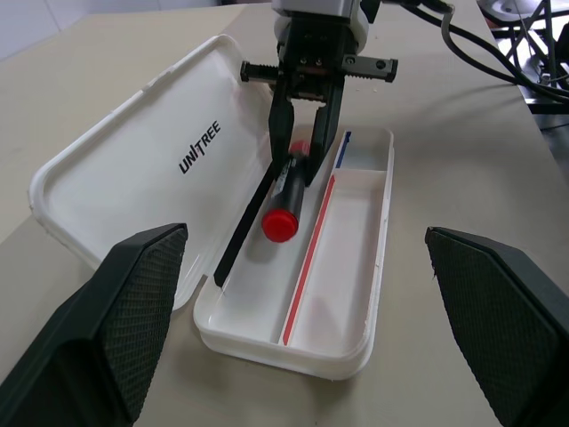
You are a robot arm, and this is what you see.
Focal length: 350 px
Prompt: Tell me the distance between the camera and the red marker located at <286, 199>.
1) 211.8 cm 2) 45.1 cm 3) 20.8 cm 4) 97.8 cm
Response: 3) 20.8 cm

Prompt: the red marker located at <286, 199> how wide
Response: 1.9 cm

